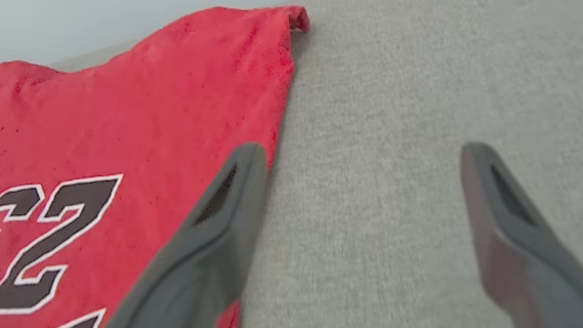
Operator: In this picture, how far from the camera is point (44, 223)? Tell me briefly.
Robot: Relative to the camera, point (44, 223) sits at a depth of 29.4 cm.
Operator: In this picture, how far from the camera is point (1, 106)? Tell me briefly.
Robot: Relative to the camera, point (1, 106) sits at a depth of 41.9 cm.
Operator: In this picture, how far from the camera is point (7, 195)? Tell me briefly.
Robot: Relative to the camera, point (7, 195) sits at a depth of 32.5 cm.
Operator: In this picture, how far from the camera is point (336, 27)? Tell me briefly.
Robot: Relative to the camera, point (336, 27) sits at a depth of 34.0 cm.
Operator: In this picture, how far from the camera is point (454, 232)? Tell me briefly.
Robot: Relative to the camera, point (454, 232) sits at a depth of 20.2 cm.
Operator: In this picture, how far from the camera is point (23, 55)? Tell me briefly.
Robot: Relative to the camera, point (23, 55) sits at a depth of 69.0 cm.
